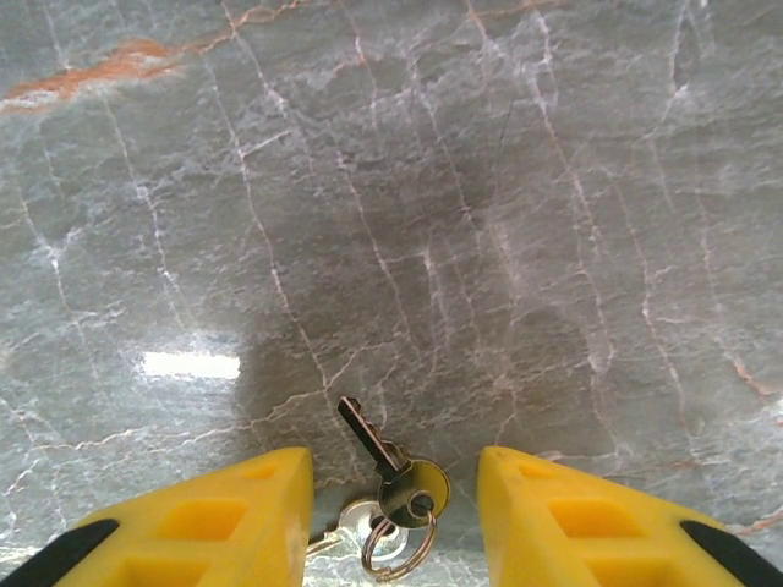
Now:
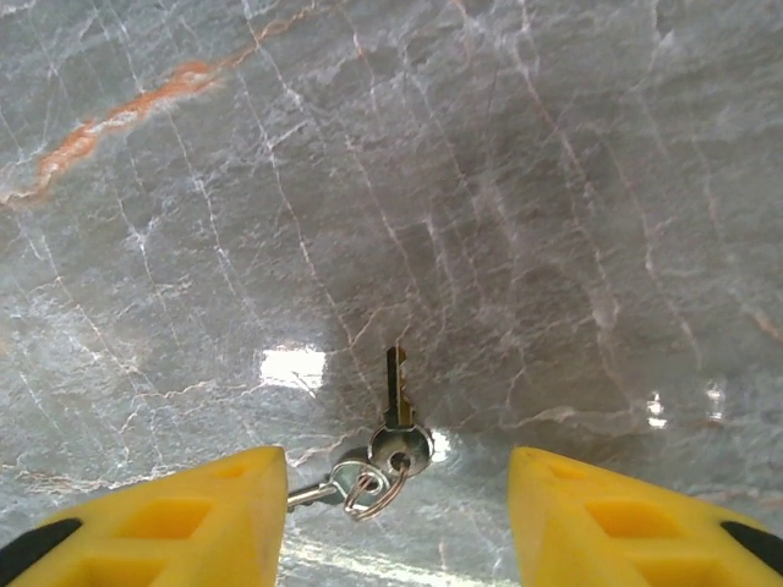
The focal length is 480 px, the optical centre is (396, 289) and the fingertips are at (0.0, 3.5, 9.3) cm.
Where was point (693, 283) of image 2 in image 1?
[683, 330]
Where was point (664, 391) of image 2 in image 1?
[649, 434]
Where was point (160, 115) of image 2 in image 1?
[93, 101]
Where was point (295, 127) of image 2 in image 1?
[275, 136]
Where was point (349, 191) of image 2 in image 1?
[336, 215]
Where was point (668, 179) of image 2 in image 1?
[670, 228]
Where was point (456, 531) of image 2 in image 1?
[429, 584]
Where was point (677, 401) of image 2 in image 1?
[659, 443]
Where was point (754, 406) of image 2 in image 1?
[725, 447]
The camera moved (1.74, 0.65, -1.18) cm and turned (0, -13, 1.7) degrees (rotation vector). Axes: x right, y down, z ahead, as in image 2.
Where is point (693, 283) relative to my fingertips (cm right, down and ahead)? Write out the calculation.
Same point in image 1: (683, 330)
Lens distortion: small
Without the rotation = (683, 330) rotated by (0, 13, -1.7) degrees = (859, 326)
Shift in x = 859 − 693 = 166 px
Pixels from centre = 859 − 396 = 463 px
Depth = (focal length × move right − pixels from centre × move ahead) ÷ shift = (480 × 1.74 − 463 × (-1.18)) ÷ 166 = (835.2 − (-546.34)) ÷ 166 = 1381.54 ÷ 166 = 8.3 cm
Right of the camera = (x − centre x) × depth ÷ focal length = (693 − 396) × 8.3 ÷ 480 = 5.1 cm
Down from the camera = (y − centre y) × depth ÷ focal length = (283 − 289) × 8.3 ÷ 480 = -0.1 cm
Offset = (right, down, depth) − fingertips = (5.1, -0.1, 8.3) − (0.0, 3.5, 9.3) = (5.1, -3.6, -1.0) cm
Would closing now pinch that exact spot? no
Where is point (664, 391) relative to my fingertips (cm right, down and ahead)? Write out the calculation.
Same point in image 1: (649, 434)
Lens distortion: small
Without the rotation = (649, 434) rotated by (0, 13, -1.7) degrees = (816, 448)
Shift in x = 816 − 664 = 152 px
Pixels from centre = 816 − 396 = 420 px
Depth = (focal length × move right − pixels from centre × move ahead) ÷ shift = (480 × 1.74 − 420 × (-1.18)) ÷ 152 = (835.2 − (-495.6)) ÷ 152 = 1330.8 ÷ 152 = 8.8 cm
Right of the camera = (x − centre x) × depth ÷ focal length = (664 − 396) × 8.8 ÷ 480 = 4.9 cm
Down from the camera = (y − centre y) × depth ÷ focal length = (391 − 289) × 8.8 ÷ 480 = 1.9 cm
Offset = (right, down, depth) − fingertips = (4.9, 1.9, 8.8) − (0.0, 3.5, 9.3) = (4.9, -1.6, -0.5) cm
Would closing now pinch that exact spot? maybe
